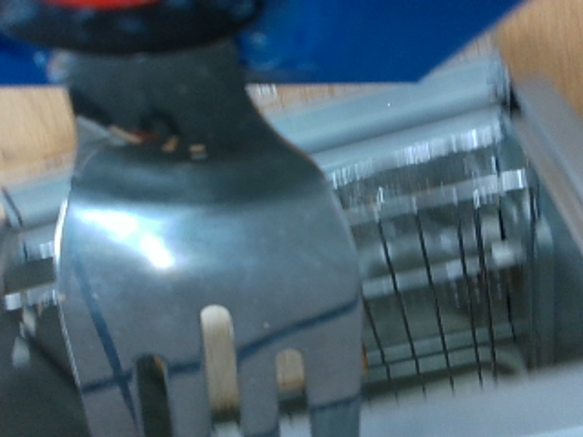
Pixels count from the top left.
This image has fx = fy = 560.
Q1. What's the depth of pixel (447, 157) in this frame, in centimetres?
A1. It's about 30.8cm away.

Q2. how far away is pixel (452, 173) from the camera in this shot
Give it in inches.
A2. It's about 12.5in away.

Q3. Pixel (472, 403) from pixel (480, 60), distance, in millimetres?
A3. My estimate is 169mm.

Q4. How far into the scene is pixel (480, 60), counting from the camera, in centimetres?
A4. Close to 28.1cm.

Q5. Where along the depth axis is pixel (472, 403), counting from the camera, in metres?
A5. It's about 0.196m away.

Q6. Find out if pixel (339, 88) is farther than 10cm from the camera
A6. Yes

